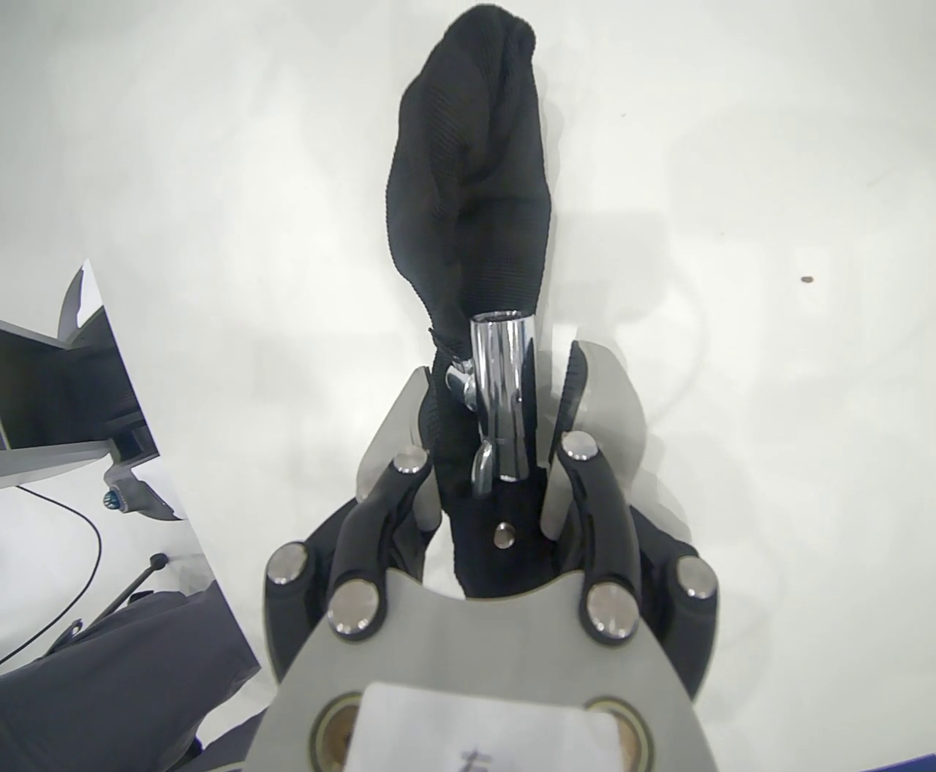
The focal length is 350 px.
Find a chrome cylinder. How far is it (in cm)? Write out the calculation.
Pixel: (502, 336)
Edges: (503, 311), (504, 480)
Span in the image = √((504 - 503)² + (480 - 311)²) = 169 px
Real span ≈ 5.2 cm
Depth = focal length · real span / span in the image = 350 · 5.2 / 169 = 10.8 cm
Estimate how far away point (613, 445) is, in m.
0.099
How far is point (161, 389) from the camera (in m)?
0.190
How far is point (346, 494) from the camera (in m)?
0.167
